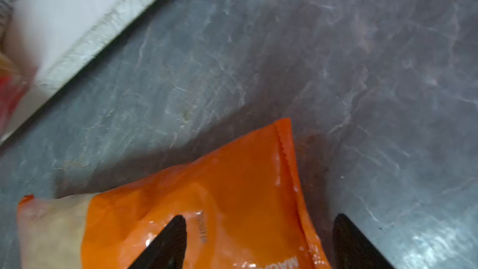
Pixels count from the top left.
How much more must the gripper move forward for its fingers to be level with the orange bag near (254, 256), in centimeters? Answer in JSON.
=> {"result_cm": 0.8}
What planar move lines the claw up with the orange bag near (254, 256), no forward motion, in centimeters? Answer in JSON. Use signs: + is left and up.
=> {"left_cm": 0.0, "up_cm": -3.3}
